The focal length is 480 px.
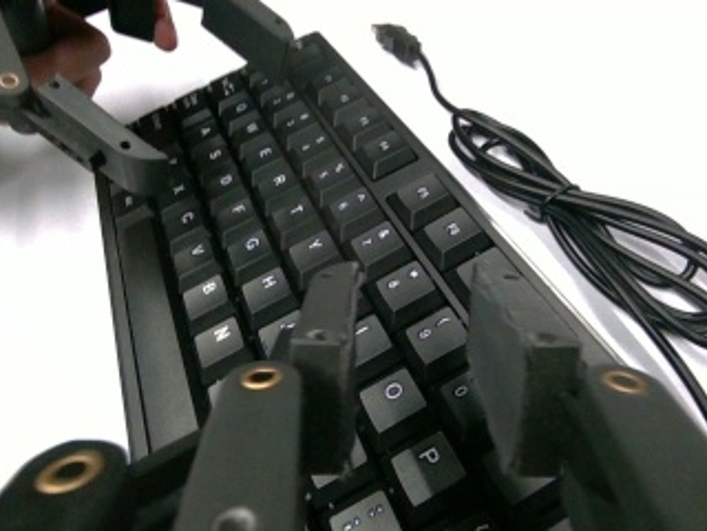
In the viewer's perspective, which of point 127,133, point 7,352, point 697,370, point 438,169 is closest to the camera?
point 697,370

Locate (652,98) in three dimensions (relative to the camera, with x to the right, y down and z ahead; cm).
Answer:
(12.3, -6.8, 19.2)

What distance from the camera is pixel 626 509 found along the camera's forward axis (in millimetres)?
49

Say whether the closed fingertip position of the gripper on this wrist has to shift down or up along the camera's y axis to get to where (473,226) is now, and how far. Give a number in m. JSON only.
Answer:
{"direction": "up", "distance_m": 0.018}

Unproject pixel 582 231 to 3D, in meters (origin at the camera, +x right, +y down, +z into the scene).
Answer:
(0.073, -0.011, 0.150)

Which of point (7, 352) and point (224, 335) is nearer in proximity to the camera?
point (224, 335)

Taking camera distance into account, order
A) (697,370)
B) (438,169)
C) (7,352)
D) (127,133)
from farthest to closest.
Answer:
(7,352) → (438,169) → (127,133) → (697,370)

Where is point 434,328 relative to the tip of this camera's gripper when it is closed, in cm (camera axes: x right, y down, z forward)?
(1.0, 1.1, 1.9)

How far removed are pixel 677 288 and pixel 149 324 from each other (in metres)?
0.165

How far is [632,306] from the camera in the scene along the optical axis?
13.5cm

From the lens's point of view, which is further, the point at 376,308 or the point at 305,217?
the point at 305,217

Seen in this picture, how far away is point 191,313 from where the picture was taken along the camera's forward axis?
0.158 metres

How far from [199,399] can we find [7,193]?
0.633ft

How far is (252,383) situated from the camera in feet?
0.208

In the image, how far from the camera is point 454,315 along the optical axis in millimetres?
132

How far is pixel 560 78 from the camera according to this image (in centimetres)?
21.2

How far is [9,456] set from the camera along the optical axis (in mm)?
163

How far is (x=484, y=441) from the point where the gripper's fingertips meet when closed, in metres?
0.040

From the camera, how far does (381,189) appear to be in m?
0.171

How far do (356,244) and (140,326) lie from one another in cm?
7.7

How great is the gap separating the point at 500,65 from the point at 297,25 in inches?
5.23

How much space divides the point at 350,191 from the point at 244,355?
6.8 centimetres

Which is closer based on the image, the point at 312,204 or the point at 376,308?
the point at 376,308

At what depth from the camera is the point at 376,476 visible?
4.56 inches

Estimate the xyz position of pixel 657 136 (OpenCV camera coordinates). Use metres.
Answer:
(0.117, -0.050, 0.180)

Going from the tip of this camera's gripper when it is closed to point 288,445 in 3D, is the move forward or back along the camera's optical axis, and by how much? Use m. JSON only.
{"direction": "back", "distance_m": 0.060}

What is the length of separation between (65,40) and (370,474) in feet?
0.660
